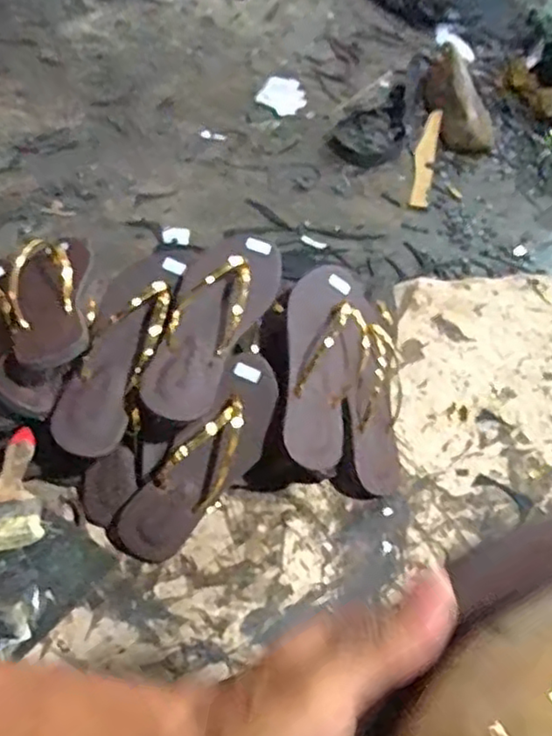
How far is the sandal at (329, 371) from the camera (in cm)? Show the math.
Edge pixels: (344, 268), (296, 464)
Actual span ≈ 21.1 cm
Span in pixels = sqrt((344 - 296)^2 + (464 - 268)^2) = 202 px
Focal length ≈ 660 px
Depth = focal length * actual span / span in pixels = 660 * 21.1 / 202 = 68.9 cm
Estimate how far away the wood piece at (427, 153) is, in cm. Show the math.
Edge pixels: (432, 111), (417, 209)
Actual span ≈ 16.5 cm
Span in pixels = sqrt((432 - 417)^2 + (209 - 111)^2) = 99 px
Depth = focal length * actual span / span in pixels = 660 * 16.5 / 99 = 110.0 cm
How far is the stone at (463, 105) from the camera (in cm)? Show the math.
Edge pixels: (441, 47), (488, 152)
Actual span ≈ 19.5 cm
Span in pixels = sqrt((488 - 441)^2 + (152 - 47)^2) = 115 px
Depth = focal length * actual span / span in pixels = 660 * 19.5 / 115 = 111.9 cm
